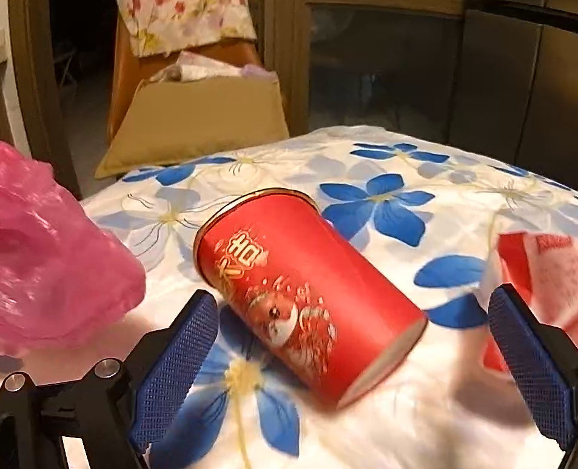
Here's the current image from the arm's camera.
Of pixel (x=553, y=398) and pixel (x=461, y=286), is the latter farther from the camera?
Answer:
Yes.
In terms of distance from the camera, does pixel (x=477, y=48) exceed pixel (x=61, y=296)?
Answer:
Yes.
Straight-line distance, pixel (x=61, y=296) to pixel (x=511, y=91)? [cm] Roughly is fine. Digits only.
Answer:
100
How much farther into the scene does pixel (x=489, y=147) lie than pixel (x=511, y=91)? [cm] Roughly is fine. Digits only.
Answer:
14
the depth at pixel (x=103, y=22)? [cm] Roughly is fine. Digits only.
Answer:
361
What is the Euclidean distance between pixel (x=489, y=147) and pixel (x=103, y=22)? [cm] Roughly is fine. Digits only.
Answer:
463
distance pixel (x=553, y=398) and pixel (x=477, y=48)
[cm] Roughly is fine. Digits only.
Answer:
110
